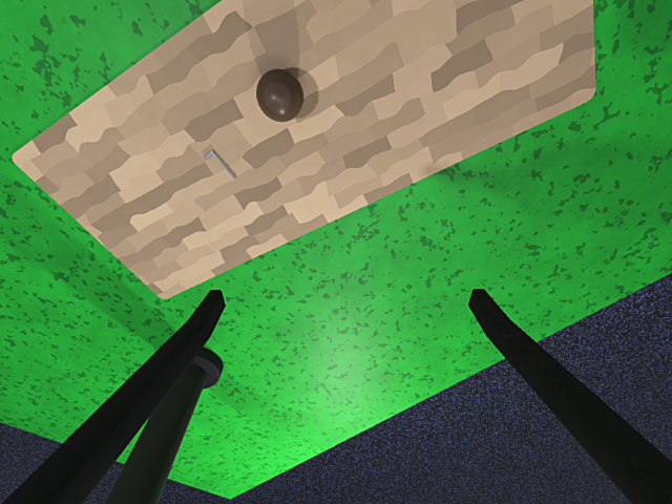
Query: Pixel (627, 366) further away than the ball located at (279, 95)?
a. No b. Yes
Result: b
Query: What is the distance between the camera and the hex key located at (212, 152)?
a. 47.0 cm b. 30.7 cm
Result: b
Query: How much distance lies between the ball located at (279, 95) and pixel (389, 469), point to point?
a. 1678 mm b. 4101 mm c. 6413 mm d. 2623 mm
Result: d
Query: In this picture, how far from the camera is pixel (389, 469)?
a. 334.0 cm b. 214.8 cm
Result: b
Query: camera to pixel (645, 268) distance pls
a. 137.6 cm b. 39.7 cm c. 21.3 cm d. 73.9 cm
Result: b
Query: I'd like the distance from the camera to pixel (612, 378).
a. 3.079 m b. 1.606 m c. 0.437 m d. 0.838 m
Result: b
